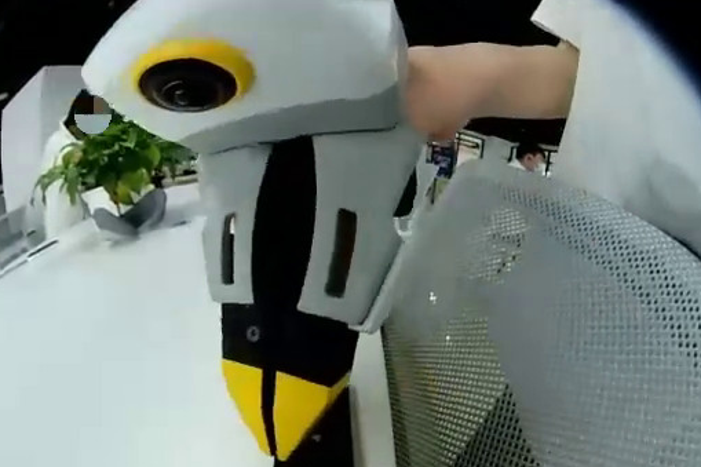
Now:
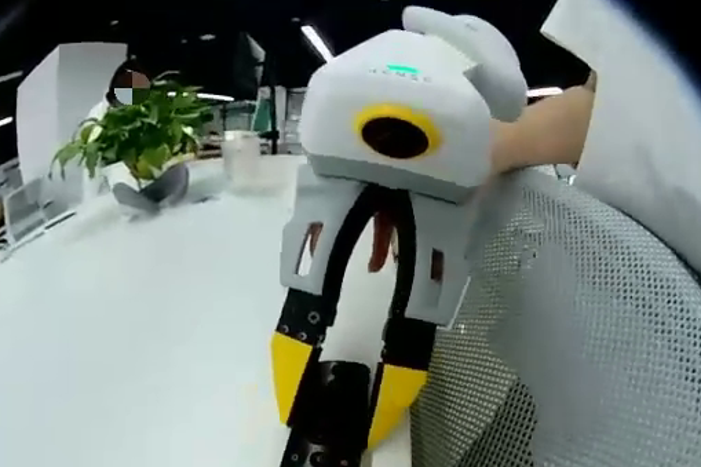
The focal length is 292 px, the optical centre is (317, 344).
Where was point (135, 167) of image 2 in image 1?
[115, 192]
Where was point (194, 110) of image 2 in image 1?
hidden
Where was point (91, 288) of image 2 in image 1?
[75, 312]
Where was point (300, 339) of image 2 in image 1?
moved
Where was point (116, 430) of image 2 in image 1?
[102, 446]
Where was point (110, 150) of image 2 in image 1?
[90, 175]
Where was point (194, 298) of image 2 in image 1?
[175, 316]
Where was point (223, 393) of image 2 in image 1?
[206, 405]
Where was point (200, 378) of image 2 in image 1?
[182, 392]
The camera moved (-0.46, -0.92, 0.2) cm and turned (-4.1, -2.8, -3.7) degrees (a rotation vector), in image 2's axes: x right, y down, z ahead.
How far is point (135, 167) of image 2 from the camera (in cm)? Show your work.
Match in image 1: (115, 192)
Lens distortion: too large to triangulate
Estimated depth ≈ 45.0 cm
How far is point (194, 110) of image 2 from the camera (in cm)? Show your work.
Match in image 1: hidden, so can't triangulate
Estimated depth ≈ 44.1 cm
